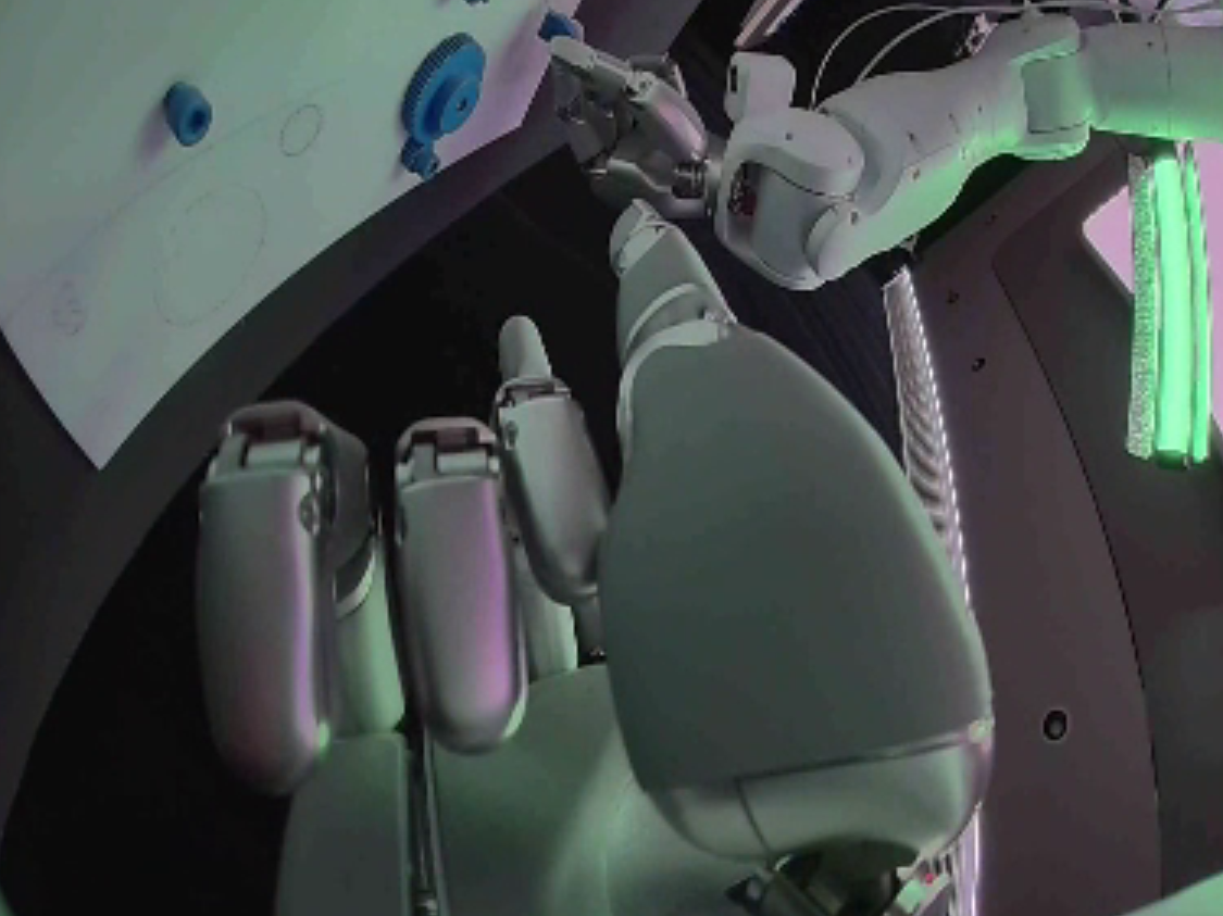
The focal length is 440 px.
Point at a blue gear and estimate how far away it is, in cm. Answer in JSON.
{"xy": [445, 92], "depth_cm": 21.5}
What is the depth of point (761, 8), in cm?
128.5
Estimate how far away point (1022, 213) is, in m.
1.83
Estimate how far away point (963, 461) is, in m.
1.51
